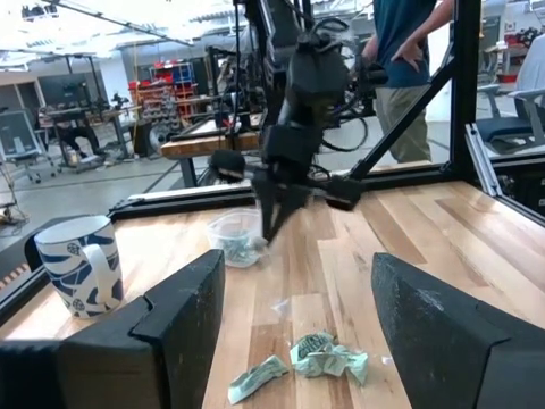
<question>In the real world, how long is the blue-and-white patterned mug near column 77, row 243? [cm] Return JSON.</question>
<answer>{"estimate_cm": 12}</answer>
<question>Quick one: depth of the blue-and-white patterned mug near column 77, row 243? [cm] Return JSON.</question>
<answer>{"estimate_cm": 40}</answer>
